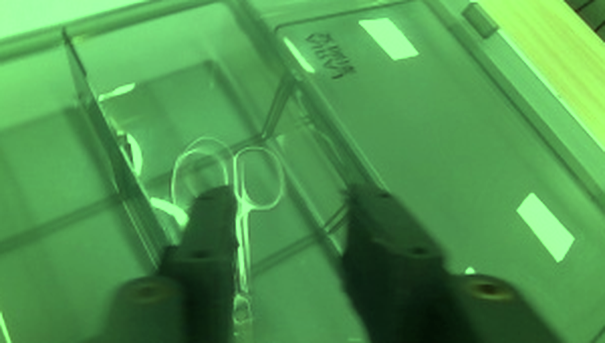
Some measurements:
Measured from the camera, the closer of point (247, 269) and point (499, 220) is point (247, 269).
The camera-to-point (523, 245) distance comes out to 8 inches.
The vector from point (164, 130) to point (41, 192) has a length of 2 inches.
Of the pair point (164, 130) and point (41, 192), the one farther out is point (164, 130).
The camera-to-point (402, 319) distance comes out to 3 inches.
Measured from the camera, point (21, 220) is 6 inches away.
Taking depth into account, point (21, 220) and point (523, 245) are 8 inches apart.
